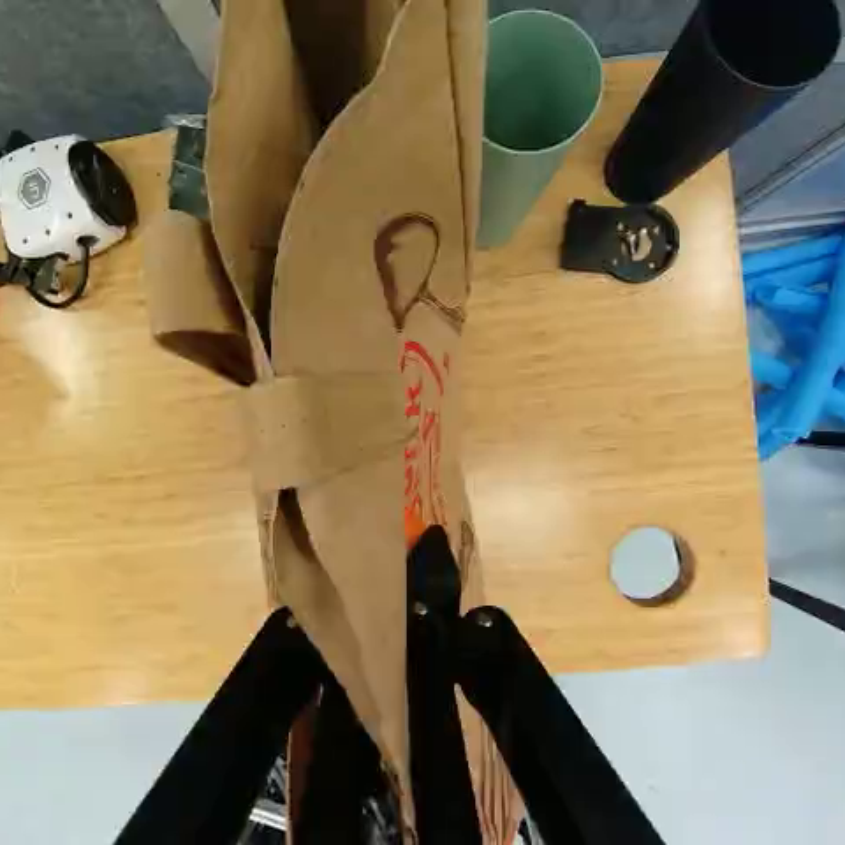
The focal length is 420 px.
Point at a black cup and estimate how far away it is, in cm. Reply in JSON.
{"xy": [742, 57], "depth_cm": 29.2}
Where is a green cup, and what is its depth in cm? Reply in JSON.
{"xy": [543, 60], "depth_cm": 27.3}
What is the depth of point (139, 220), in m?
0.44
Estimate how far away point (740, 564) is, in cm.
41.3
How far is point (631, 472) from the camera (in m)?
0.42
